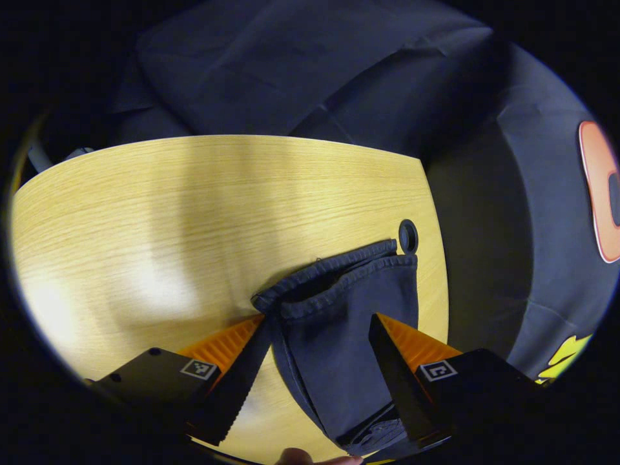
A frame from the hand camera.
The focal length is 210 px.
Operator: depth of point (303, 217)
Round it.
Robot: Around 0.19 m
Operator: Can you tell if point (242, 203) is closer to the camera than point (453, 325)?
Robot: Yep
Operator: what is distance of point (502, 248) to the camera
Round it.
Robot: Around 0.23 m
